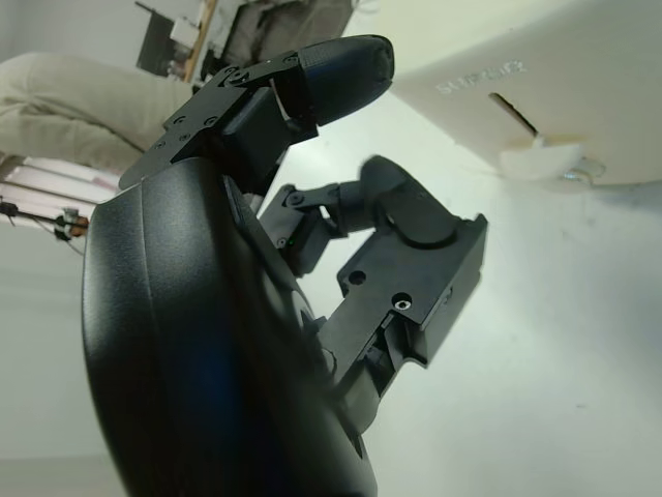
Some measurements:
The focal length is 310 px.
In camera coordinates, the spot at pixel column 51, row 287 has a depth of two hundred sixteen centimetres.
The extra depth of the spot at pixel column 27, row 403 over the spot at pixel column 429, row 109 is one hundred fifty centimetres.
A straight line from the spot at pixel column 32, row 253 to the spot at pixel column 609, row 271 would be three hundred nine centimetres long.
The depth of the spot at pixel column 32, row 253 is two hundred twenty-four centimetres.
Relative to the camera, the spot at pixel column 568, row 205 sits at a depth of twenty centimetres.
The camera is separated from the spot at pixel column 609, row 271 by eighteen centimetres.
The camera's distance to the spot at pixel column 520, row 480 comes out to nineteen centimetres.
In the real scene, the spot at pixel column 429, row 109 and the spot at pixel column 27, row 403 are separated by two hundred forty-six centimetres, point to point.
